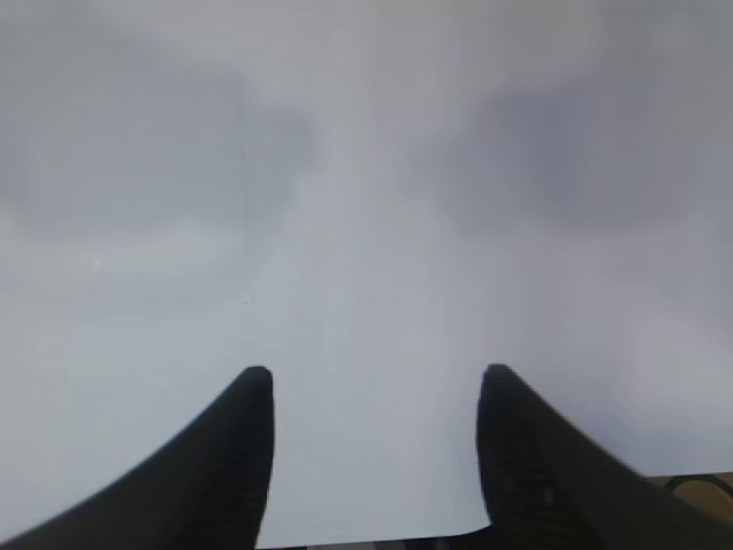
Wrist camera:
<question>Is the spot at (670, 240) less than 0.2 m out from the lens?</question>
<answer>No</answer>
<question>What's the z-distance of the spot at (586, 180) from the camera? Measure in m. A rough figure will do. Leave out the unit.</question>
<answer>0.25</answer>
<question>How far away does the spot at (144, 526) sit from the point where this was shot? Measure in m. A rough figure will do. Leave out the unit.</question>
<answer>0.07</answer>
